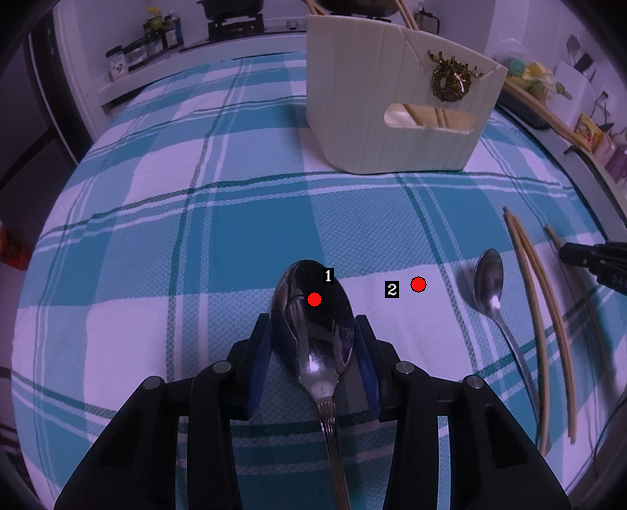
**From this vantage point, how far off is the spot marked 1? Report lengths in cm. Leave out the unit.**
10.8

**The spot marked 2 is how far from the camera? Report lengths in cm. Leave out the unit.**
13.8

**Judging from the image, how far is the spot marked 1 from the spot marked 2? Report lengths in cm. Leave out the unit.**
7.1

